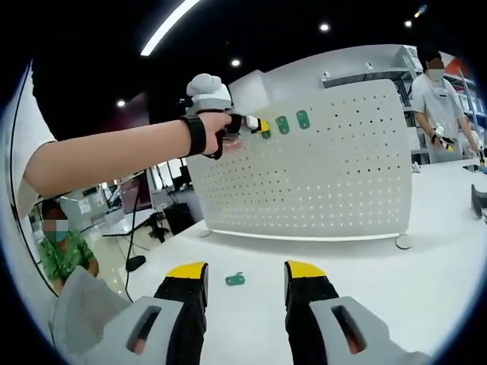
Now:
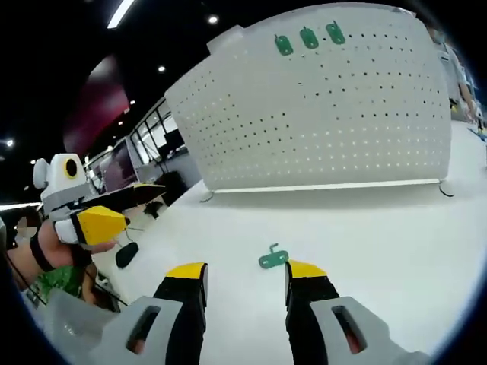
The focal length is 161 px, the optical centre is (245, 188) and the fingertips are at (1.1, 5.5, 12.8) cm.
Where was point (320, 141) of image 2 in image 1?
[304, 204]
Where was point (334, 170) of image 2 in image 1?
[314, 227]
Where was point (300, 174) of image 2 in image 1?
[287, 227]
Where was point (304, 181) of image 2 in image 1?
[290, 233]
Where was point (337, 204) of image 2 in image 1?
[308, 252]
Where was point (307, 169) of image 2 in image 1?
[292, 224]
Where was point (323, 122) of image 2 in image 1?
[307, 188]
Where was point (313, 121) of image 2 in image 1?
[299, 187]
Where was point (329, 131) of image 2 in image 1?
[311, 197]
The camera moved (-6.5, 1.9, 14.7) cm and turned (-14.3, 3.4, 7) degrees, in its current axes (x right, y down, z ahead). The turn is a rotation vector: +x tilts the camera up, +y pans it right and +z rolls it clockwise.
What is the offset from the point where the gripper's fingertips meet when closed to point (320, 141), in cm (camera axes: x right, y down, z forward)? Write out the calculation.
Same point in image 1: (304, 204)
Lens distortion: too large to triangulate
Depth ≈ 28.4 cm
Right of the camera ≈ 14.7 cm
Down from the camera ≈ -9.2 cm
From the fingertips = (right, down, depth) - fingertips = (14.7, -9.2, 28.4) - (1.1, 5.5, 12.8) = (13.6, -14.7, 15.6) cm
Between the fingers? no
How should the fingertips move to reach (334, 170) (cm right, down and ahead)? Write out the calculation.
Same point in image 1: (314, 227)
Lens distortion: too large to triangulate
Depth ≈ 30.2 cm
Right of the camera ≈ 18.7 cm
Down from the camera ≈ -3.7 cm
From the fingertips = (right, down, depth) - fingertips = (18.7, -3.7, 30.2) - (1.1, 5.5, 12.8) = (17.6, -9.2, 17.4) cm
Between the fingers? no
